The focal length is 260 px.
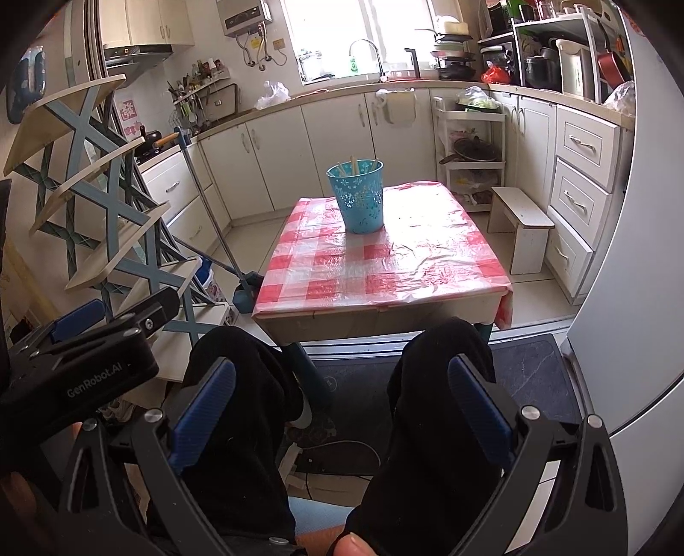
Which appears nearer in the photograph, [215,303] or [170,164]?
[215,303]

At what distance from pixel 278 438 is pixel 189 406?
33.6cm

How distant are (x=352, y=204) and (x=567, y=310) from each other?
0.954 m

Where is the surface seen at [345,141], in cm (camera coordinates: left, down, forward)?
(-1.9, -86.1, 139.6)

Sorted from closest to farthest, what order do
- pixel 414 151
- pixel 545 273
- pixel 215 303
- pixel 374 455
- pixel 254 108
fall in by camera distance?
pixel 374 455, pixel 215 303, pixel 545 273, pixel 414 151, pixel 254 108

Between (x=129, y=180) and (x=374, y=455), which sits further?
(x=374, y=455)

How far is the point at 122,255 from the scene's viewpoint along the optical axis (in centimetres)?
34.3

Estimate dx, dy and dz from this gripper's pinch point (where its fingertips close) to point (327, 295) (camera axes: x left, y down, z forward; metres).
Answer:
(0.029, -0.019, 0.362)

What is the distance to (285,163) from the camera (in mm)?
1519

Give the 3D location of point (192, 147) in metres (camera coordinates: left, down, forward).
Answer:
(0.978, -0.905, 1.335)

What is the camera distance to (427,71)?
1371 millimetres

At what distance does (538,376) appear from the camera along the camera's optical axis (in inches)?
25.10

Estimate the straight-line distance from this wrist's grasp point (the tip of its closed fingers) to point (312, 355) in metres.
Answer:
0.810

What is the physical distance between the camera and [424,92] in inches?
44.27

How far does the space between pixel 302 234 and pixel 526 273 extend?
973mm

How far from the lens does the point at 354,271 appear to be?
0.533m

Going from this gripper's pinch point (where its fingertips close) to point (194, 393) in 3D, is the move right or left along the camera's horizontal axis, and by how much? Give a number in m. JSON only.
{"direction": "left", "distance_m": 0.058}

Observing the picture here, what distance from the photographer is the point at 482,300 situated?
426 mm

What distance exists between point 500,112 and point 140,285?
1.688 m

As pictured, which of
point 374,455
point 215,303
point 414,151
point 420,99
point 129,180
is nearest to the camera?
point 129,180

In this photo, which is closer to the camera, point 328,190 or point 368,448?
point 368,448

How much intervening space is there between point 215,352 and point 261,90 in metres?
2.104

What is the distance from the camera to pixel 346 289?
0.497 meters

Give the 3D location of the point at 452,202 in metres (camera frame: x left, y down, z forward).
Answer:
(-0.314, -0.237, 0.674)

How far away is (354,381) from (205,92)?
2.260 m

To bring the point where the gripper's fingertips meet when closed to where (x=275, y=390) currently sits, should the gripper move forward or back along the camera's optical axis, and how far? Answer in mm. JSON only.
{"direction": "forward", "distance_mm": 234}

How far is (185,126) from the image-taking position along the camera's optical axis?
5.217ft
